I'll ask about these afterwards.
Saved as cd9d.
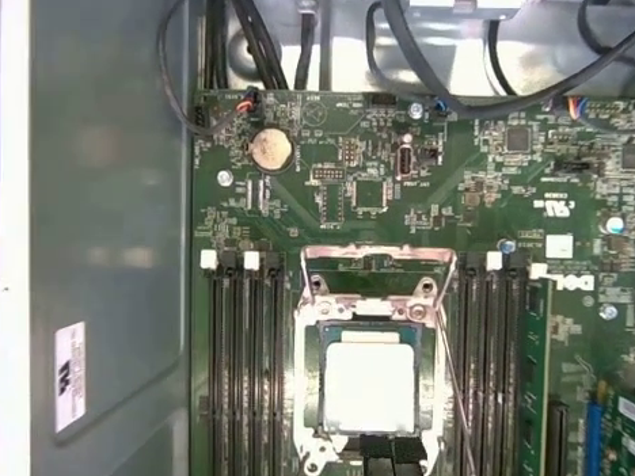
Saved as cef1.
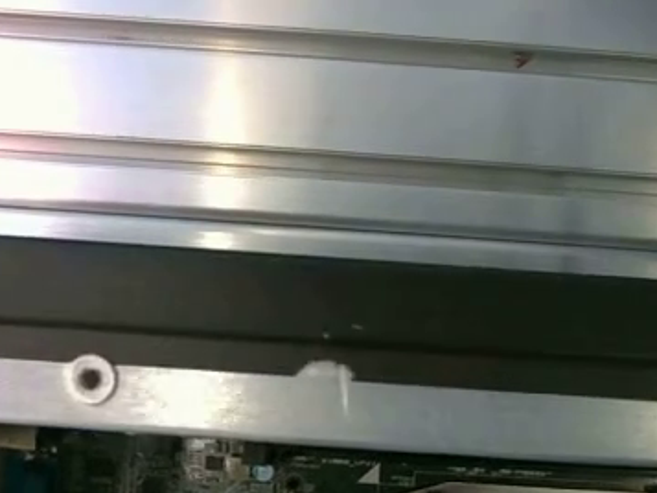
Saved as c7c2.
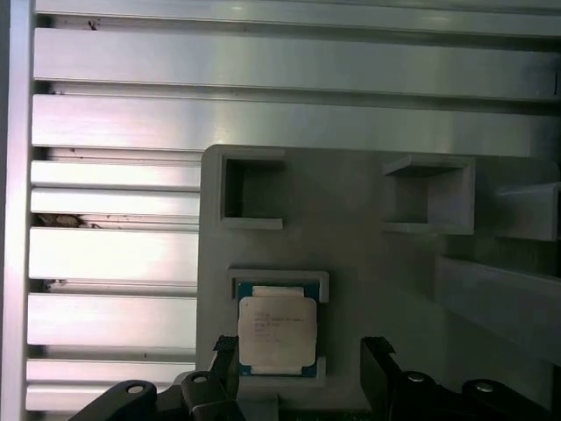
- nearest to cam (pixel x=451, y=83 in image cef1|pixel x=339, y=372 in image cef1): pixel x=339, y=372 in image cef1
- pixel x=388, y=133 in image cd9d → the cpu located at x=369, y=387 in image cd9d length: 128 millimeters
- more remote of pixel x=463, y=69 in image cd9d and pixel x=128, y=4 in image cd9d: pixel x=463, y=69 in image cd9d
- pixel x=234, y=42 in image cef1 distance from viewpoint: 257 millimeters
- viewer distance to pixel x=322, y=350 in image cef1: 72 millimeters
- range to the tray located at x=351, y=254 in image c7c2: 204 millimeters
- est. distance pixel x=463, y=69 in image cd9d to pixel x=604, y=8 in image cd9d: 83 millimeters
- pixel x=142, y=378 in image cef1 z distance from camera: 74 millimeters
